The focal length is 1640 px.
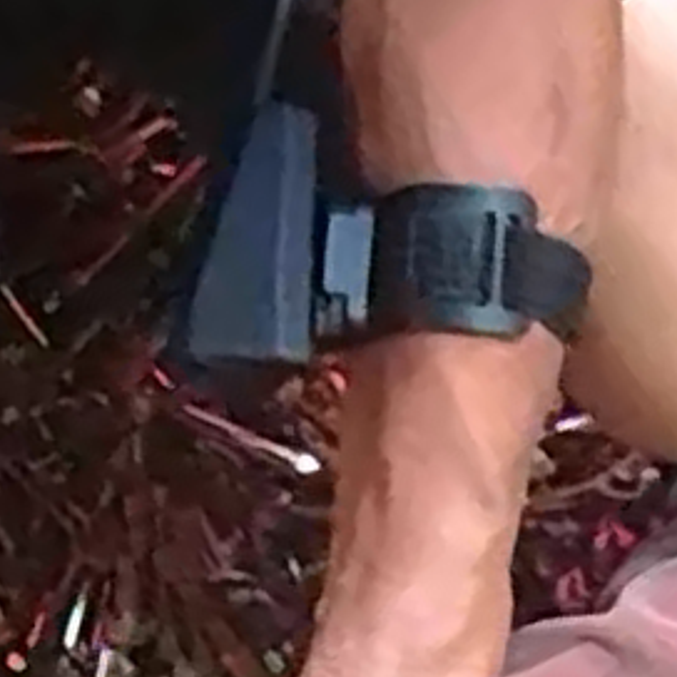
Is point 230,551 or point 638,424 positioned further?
point 230,551

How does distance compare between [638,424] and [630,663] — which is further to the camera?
[638,424]

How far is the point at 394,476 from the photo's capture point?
14.93 inches

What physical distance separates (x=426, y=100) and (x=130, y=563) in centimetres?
37.2

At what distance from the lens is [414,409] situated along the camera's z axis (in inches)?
14.93

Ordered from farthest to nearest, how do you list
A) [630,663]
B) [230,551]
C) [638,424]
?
[230,551], [638,424], [630,663]

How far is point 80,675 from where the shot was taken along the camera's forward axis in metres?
0.73

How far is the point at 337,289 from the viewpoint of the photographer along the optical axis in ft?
1.32

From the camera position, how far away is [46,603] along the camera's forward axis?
71.8 centimetres

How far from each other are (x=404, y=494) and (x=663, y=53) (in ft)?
0.50

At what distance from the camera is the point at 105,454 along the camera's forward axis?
72.9 centimetres

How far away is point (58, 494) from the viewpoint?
2.392ft

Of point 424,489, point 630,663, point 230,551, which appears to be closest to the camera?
point 424,489

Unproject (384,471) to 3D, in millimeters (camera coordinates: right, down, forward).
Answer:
(11, 31, 381)

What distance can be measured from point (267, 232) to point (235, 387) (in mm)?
374

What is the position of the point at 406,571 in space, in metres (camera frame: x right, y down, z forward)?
(0.016, 0.053, 0.370)

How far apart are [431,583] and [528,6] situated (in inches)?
5.57

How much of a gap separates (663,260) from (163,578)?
1.181ft

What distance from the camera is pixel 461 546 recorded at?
14.60 inches

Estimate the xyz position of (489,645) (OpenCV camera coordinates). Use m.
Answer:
(0.035, 0.071, 0.376)

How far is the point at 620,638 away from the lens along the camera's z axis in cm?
42.2

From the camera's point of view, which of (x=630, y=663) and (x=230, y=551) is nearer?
(x=630, y=663)

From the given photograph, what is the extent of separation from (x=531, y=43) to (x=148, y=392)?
37.7 cm
